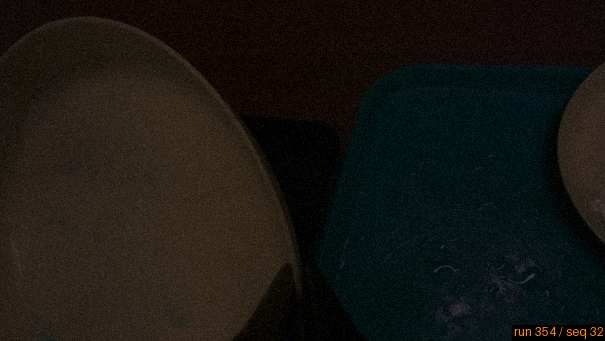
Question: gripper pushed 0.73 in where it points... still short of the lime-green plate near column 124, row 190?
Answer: Yes

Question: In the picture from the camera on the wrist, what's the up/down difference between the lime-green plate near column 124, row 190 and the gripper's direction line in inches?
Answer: 0.4 in up

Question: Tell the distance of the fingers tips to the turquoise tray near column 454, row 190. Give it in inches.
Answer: Approximately 7.1 in

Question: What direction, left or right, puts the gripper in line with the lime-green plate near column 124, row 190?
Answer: Left

